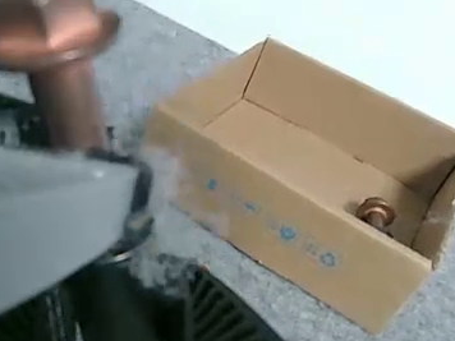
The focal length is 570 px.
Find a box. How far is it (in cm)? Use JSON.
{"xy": [281, 142], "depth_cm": 39.6}
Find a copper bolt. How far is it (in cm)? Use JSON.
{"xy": [49, 31], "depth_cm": 7.8}
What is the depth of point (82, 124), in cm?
9.0
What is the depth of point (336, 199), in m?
0.354
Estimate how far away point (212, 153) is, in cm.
27.9
